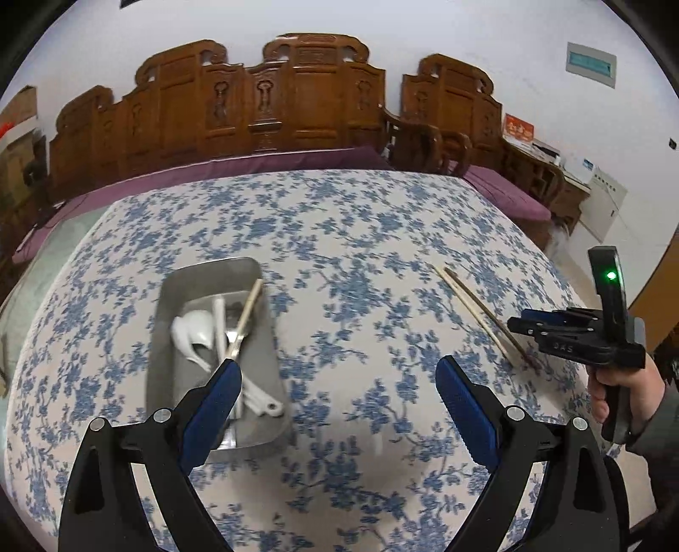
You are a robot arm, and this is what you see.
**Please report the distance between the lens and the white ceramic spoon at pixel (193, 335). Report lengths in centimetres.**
Roughly 24.1 cm.

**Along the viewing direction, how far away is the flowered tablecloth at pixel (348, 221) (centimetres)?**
Roughly 46.1 cm.

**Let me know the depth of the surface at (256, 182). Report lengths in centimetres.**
I'd estimate 56.8 cm.

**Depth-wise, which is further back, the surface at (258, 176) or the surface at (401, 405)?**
The surface at (258, 176) is further away.

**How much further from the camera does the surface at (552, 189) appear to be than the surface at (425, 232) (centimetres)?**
My estimate is 48.2 cm.

